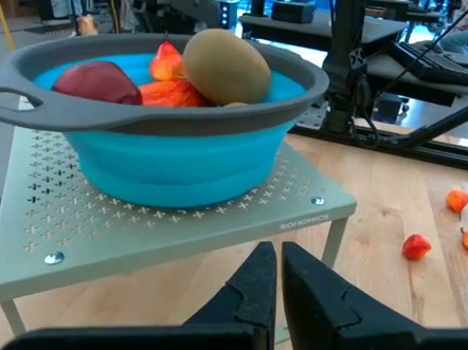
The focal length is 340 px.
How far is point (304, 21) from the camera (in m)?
1.096
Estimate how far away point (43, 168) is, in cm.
24.9
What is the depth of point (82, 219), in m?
0.206
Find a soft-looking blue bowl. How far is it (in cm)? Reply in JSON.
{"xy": [169, 158], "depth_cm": 17.1}
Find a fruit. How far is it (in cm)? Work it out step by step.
Location: (223, 61)
Edges: (186, 48), (266, 91)
Apparent span = sqrt((266 - 186)^2 + (91 - 48)^2) = 91 px
Physical span: about 6.8 cm
Depth = focal length * physical span / apparent span = 340 * 6.8 / 91 = 25.4 cm
